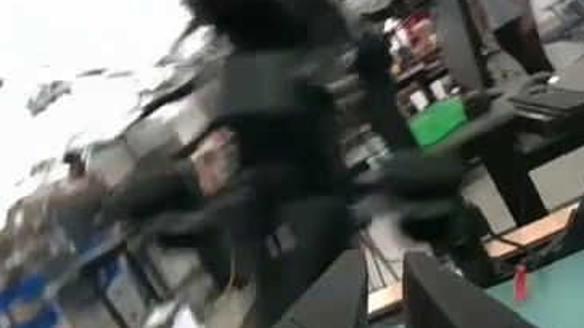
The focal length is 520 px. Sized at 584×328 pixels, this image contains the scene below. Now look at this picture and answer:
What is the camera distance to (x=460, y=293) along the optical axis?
0.080 metres

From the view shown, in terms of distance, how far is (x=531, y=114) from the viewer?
1089 millimetres

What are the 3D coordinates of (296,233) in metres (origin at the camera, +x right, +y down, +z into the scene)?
(0.003, 0.035, 0.260)

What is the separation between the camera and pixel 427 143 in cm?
114.7

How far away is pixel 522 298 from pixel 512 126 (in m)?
0.496

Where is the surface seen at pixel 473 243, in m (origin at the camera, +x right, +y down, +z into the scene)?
(0.270, 0.118, 0.750)

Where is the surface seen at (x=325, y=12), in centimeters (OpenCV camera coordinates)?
(2.3, -10.1, 35.1)

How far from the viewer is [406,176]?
0.833 feet

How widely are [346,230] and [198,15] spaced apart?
13.9cm

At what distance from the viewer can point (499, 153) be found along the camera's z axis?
1.070 m

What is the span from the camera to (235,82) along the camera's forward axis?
0.834ft

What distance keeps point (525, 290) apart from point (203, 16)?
59.2 cm

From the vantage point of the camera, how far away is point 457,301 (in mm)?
77

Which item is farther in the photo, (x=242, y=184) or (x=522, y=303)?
(x=522, y=303)

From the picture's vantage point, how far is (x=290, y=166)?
0.901 ft

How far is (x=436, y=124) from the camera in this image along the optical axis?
45.58 inches

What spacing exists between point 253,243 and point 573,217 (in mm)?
588

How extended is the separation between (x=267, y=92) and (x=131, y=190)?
0.097 meters

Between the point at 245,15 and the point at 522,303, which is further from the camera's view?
the point at 522,303

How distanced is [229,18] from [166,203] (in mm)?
106
